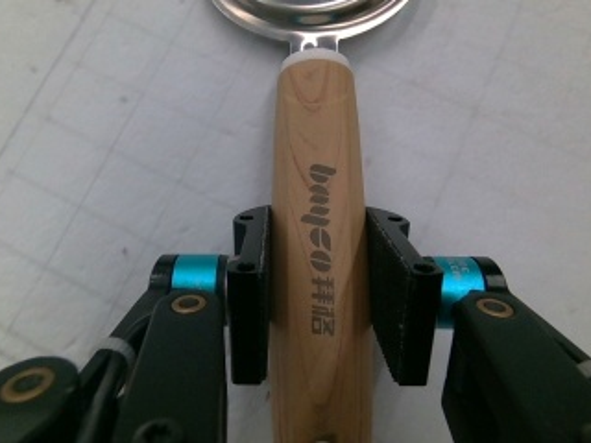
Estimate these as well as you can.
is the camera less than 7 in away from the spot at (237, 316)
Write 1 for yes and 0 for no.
1
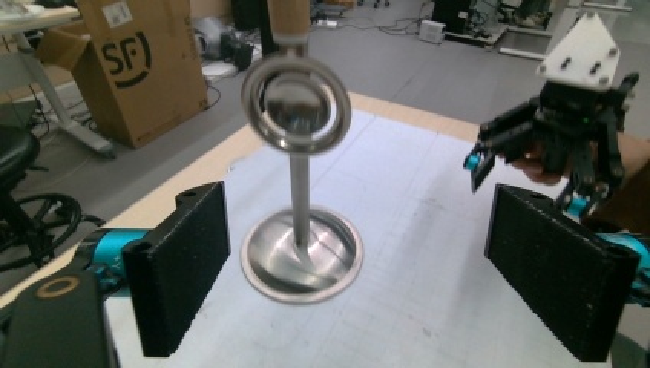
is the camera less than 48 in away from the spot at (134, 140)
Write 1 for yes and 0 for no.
0
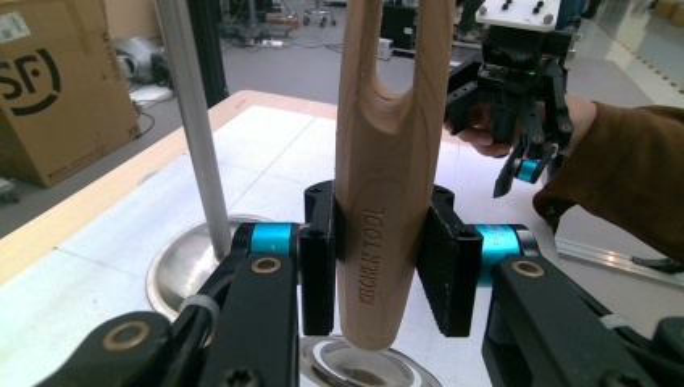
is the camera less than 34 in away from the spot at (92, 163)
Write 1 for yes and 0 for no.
0
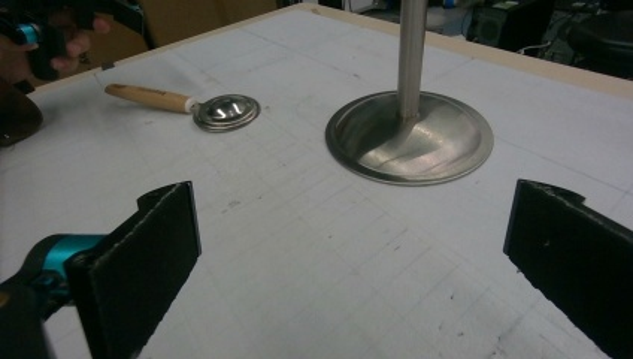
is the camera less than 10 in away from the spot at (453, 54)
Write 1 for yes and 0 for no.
0
